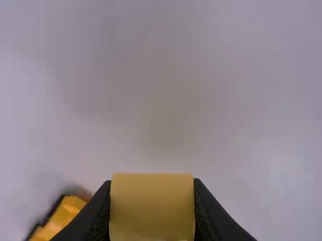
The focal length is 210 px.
the yellow block at (x=153, y=206) from gripper fingertips: 1.8 centimetres
